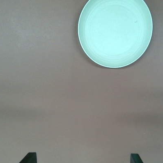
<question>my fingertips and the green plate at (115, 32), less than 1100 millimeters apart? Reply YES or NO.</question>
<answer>YES</answer>
